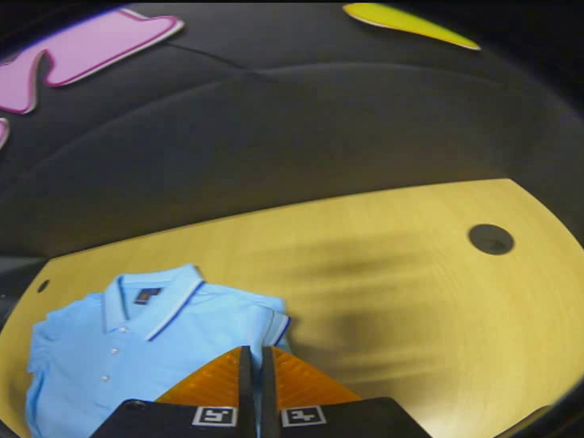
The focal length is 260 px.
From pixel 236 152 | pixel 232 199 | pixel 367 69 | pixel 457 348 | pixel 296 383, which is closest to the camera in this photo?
pixel 296 383

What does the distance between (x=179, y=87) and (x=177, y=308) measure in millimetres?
266

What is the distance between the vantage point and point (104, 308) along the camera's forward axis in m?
0.268

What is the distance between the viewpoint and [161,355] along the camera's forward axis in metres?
0.199

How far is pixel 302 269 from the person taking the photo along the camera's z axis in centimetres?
26.3

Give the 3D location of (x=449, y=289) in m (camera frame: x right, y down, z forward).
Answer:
(0.146, 0.066, 0.193)

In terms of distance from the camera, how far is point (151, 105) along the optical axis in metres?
0.210

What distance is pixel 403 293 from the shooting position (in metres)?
0.205

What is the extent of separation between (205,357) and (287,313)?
9.1 cm

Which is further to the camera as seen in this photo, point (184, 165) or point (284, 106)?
point (184, 165)

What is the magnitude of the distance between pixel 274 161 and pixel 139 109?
170mm

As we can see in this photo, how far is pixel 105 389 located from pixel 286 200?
1.210ft

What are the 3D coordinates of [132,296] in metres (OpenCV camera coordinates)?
(-0.216, 0.115, 0.281)

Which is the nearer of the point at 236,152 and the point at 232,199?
the point at 236,152

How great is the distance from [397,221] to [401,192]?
2.80 inches

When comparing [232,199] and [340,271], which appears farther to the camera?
[232,199]

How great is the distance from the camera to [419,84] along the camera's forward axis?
0.208 m

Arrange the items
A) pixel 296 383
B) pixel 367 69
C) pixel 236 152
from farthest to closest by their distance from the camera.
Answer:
pixel 236 152
pixel 367 69
pixel 296 383

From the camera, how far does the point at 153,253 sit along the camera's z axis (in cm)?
36.3

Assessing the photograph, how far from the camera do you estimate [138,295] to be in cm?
28.1

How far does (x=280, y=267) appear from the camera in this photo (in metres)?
0.273

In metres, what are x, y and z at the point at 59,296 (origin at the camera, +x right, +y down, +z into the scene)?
(-0.481, 0.167, 0.341)

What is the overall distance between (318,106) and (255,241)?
200mm
